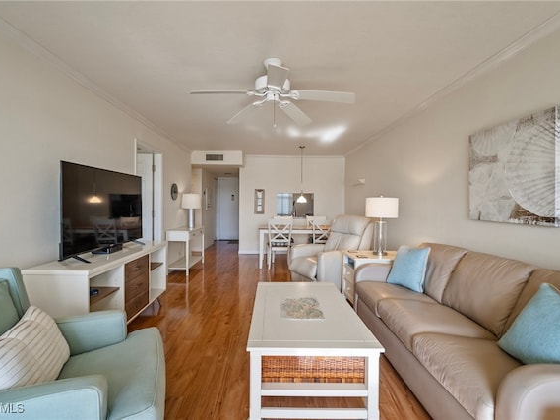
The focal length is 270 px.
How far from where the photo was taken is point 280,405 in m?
1.64

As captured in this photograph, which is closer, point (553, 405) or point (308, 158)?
point (553, 405)

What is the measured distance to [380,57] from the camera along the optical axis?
215 centimetres

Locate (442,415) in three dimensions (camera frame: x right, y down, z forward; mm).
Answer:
(833, 1059, 1424)

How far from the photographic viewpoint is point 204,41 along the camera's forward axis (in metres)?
1.91

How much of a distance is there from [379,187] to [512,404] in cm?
383

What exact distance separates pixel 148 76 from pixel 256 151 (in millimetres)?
3715

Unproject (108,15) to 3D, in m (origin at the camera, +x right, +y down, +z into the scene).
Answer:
(-1.06, -1.20, 1.62)

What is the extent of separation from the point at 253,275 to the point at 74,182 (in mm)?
3122

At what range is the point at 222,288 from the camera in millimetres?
3902

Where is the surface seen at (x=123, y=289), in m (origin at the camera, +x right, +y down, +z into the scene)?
(-1.40, 0.71, 2.37)

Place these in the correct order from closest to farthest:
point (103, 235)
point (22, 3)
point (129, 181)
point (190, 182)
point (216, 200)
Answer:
1. point (22, 3)
2. point (103, 235)
3. point (129, 181)
4. point (190, 182)
5. point (216, 200)

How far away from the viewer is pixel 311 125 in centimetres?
399

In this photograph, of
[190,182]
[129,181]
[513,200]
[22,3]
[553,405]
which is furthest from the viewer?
[190,182]

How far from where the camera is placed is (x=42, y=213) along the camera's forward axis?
6.88 feet

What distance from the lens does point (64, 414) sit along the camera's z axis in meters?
0.90

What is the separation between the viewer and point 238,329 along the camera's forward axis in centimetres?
264

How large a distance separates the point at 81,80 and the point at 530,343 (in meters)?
3.62

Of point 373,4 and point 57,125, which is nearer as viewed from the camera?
point 373,4

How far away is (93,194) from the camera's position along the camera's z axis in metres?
2.30

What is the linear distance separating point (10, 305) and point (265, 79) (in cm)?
206

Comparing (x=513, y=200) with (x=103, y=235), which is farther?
(x=103, y=235)

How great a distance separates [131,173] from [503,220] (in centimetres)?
387
